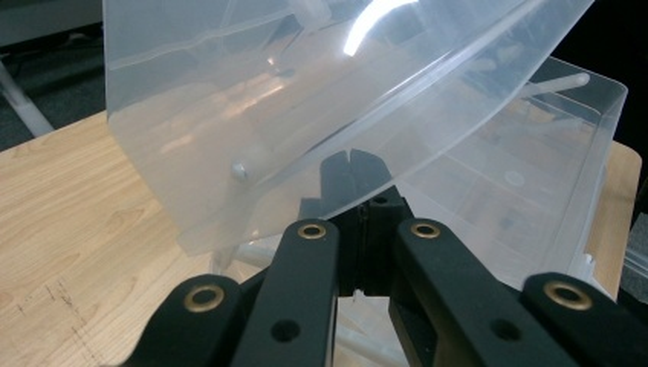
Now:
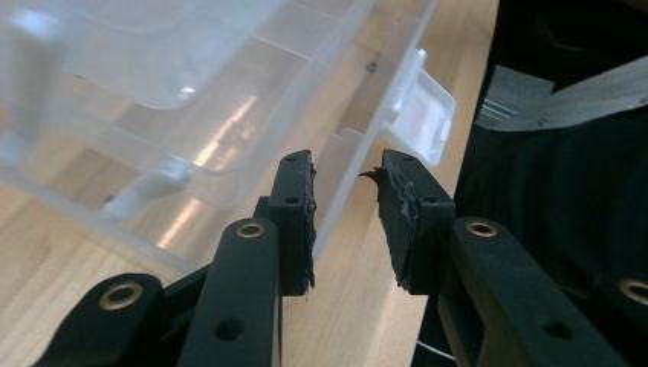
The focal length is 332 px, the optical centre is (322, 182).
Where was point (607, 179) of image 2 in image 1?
out of view
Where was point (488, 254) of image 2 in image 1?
on the gripper
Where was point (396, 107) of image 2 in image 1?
hidden
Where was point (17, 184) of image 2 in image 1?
hidden
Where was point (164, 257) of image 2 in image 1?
out of view
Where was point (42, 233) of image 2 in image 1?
hidden
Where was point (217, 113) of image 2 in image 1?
hidden
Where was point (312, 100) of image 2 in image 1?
hidden
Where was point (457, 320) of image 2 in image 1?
on the gripper
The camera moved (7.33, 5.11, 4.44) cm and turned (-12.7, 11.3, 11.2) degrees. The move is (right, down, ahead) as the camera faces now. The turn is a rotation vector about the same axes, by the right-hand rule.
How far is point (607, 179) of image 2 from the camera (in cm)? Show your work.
In image 1: out of view, so can't triangulate
Depth by eye ≈ 25.3 cm
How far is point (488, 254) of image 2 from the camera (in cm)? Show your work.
In image 1: it moves with the camera, so can't triangulate
Depth by eye ≈ 6.7 cm
